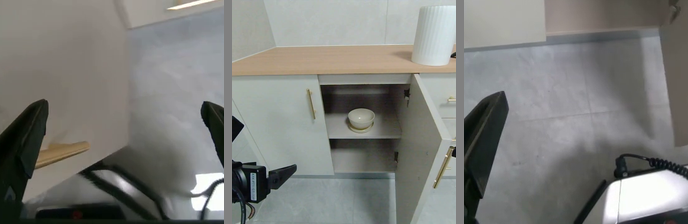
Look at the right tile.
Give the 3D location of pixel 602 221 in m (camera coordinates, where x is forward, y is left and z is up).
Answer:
(0.530, -0.056, -0.234)

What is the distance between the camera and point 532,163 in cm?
79.5

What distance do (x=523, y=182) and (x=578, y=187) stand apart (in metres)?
0.173

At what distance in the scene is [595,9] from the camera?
81.8cm

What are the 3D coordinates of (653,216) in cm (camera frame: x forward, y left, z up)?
(54.5, -17.3, -23.1)

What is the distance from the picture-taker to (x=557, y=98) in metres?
0.862

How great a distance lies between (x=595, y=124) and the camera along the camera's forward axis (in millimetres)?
849

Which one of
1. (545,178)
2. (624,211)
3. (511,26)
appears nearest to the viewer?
(624,211)

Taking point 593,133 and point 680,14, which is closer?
point 680,14

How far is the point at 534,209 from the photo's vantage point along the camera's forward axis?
0.760 metres

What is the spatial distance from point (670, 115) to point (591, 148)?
1.025 ft

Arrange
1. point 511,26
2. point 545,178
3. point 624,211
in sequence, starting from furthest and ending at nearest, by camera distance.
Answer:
point 545,178 → point 511,26 → point 624,211

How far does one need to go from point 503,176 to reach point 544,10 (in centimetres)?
50.1

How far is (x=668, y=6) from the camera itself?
0.762 metres

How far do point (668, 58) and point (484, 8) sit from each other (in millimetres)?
581

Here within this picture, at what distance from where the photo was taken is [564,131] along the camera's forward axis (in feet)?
2.732

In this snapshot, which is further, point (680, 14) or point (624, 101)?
point (624, 101)

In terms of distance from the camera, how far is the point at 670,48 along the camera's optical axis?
80.1cm

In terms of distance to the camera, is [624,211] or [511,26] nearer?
[624,211]

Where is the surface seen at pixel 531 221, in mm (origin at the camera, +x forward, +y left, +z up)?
(750, 132, -331)

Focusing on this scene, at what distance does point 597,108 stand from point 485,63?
0.421m

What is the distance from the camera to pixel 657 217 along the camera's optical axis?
1.787 ft

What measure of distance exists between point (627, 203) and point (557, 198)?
29.3cm
